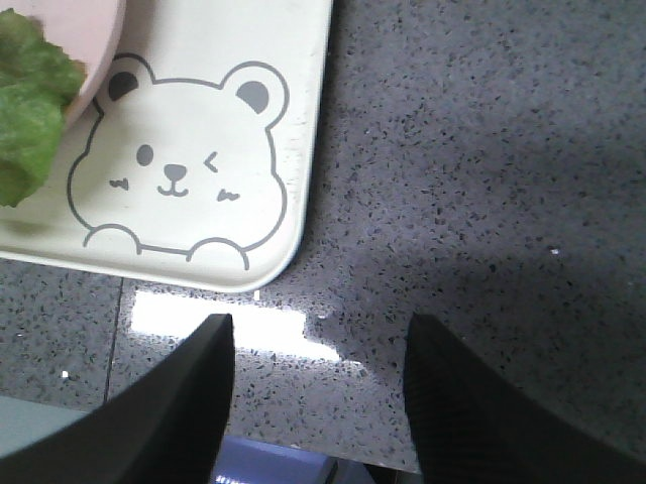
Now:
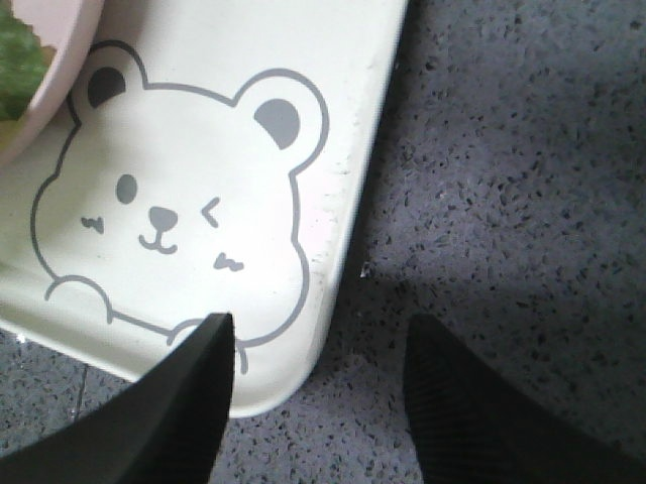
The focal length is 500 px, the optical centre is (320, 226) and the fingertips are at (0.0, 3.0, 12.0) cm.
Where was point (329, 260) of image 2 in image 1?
[299, 181]
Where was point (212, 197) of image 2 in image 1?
[211, 152]
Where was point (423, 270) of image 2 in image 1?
[362, 181]
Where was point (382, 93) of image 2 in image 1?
[321, 70]
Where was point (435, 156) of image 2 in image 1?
[360, 107]
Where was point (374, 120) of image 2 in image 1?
[319, 88]
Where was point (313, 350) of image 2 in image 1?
[294, 242]
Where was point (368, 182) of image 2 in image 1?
[320, 128]
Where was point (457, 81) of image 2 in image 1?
[368, 59]
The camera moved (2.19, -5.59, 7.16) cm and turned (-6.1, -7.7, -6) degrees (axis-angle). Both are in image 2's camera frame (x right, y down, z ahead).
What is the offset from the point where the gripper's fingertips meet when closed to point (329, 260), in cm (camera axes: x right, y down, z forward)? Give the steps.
Match in image 1: (299, 181)
Lens distortion: small
With the camera's turn undone = (299, 181) rotated by (6.1, 7.7, 6) degrees = (374, 128)
Disparity in y = 128 - 260 = -132 px
Pixels from centre = 128 - 226 = -98 px
Depth = (focal length · move down - pixels from centre · move ahead) / disparity = (500 · (-5.59) - (-98) · 7.16) / (-132) = (-2795 - (-701.68)) / (-132) = -2093.32 / (-132) = 15.9 cm
Right of the camera = (x - centre x) · depth / focal length = (329 - 320) · 15.9 / 500 = 0.3 cm
Down from the camera = (y - centre y) · depth / focal length = (260 - 226) · 15.9 / 500 = 1.1 cm
From the fingertips = (right, down, depth) - fingertips = (0.3, 1.1, 15.9) - (0.0, 3.0, 12.0) = (0.3, -1.9, 3.9) cm
Would closing now pinch that exact spot? no
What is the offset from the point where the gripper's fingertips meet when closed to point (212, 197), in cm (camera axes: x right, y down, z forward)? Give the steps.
Match in image 1: (211, 152)
Lens distortion: small
With the camera's turn undone = (211, 152) rotated by (6.1, 7.7, 6) degrees = (289, 91)
Disparity in y = 91 - 197 = -106 px
Pixels from centre = 91 - 226 = -135 px
Depth = (focal length · move down - pixels from centre · move ahead) / disparity = (500 · (-5.59) - (-135) · 7.16) / (-106) = (-2795 - (-966.6)) / (-106) = -1828.4 / (-106) = 17.2 cm
Right of the camera = (x - centre x) · depth / focal length = (212 - 320) · 17.2 / 500 = -3.7 cm
Down from the camera = (y - centre y) · depth / focal length = (197 - 226) · 17.2 / 500 = -1.0 cm
From the fingertips = (right, down, depth) - fingertips = (-3.7, -1.0, 17.2) - (0.0, 3.0, 12.0) = (-3.7, -4.0, 5.2) cm
Would closing now pinch that exact spot? no
